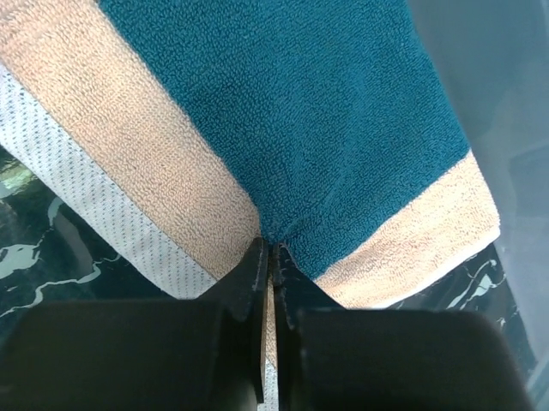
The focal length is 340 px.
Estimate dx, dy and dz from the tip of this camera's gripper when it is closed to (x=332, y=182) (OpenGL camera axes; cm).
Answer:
(2.8, 3.1, -0.4)

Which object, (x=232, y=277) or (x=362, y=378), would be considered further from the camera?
(x=232, y=277)

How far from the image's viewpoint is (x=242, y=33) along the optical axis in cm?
13.1

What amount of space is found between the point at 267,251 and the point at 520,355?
286 millimetres

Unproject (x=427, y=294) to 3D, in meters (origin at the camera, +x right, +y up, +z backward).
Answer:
(0.104, -0.059, -0.229)

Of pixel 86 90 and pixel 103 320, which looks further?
pixel 86 90

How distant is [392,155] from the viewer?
0.522 ft

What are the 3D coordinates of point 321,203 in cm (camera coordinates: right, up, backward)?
(2.1, 0.2, -15.3)

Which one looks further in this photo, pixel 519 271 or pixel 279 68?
pixel 519 271

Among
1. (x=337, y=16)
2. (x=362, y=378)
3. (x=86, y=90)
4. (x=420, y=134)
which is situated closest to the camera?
(x=362, y=378)

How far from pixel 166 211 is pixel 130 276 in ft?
0.13

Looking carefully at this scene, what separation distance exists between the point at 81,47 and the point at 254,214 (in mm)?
90

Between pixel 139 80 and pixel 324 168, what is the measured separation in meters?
0.08

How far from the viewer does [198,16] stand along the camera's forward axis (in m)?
0.12

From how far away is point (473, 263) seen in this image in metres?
0.25

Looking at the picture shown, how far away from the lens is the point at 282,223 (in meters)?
0.15

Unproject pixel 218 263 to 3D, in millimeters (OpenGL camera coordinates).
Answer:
(-25, -24, -147)

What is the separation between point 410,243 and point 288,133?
0.279 feet

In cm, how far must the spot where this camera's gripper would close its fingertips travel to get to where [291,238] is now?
1.1

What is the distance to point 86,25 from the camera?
11.6cm

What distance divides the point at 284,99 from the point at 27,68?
92 mm

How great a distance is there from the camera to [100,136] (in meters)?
0.12

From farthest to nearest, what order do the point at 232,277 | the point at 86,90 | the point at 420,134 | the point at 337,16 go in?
the point at 420,134 > the point at 337,16 > the point at 86,90 > the point at 232,277

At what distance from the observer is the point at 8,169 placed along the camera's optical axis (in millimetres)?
127

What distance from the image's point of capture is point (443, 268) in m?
0.18

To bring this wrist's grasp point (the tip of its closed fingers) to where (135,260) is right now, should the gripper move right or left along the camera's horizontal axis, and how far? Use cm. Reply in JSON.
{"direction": "left", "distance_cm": 5.8}

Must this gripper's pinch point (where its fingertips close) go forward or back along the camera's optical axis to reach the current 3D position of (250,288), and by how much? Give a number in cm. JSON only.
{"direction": "back", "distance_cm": 5.8}
